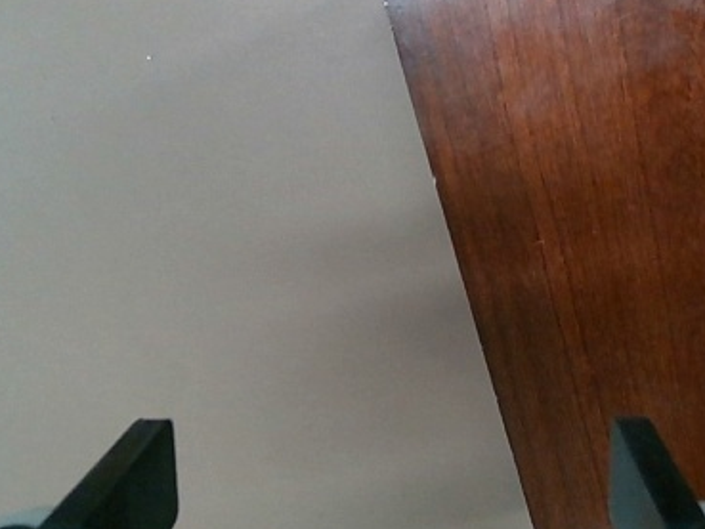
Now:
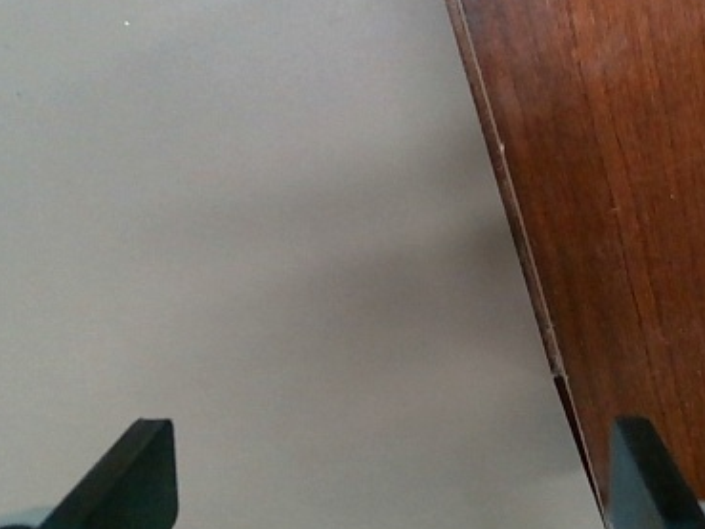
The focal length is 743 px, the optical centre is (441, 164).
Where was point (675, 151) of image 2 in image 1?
[596, 190]
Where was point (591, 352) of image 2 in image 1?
[519, 375]
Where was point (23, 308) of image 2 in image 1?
[48, 313]
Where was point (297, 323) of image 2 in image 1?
[292, 341]
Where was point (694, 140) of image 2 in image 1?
[614, 179]
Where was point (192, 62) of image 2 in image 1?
[204, 94]
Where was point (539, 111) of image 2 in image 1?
[468, 148]
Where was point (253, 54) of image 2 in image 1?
[258, 88]
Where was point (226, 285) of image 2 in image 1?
[228, 301]
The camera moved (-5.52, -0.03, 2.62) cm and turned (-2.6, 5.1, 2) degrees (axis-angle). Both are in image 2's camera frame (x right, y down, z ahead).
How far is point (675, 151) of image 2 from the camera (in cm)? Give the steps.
In image 1: (596, 190)
Lens distortion: small
With the camera's turn undone = (596, 190) rotated by (2.6, -5.1, -2) degrees = (528, 152)
Shift in x = 528 - 675 = -147 px
Pixels from centre = 528 - 441 = 87 px
Depth = (focal length · move right - pixels from centre · move ahead) / shift = (743 · (-5.52) - 87 · 2.62) / (-147) = (-4101.36 - 227.94) / (-147) = -4329.3 / (-147) = 29.5 cm
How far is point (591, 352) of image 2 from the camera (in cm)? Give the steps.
In image 1: (519, 375)
Lens distortion: small
With the camera's turn undone = (519, 375) rotated by (2.6, -5.1, -2) degrees = (459, 336)
Shift in x = 459 - 591 = -132 px
Pixels from centre = 459 - 441 = 18 px
Depth = (focal length · move right - pixels from centre · move ahead) / shift = (743 · (-5.52) - 18 · 2.62) / (-132) = (-4101.36 - 47.16) / (-132) = -4148.52 / (-132) = 31.4 cm
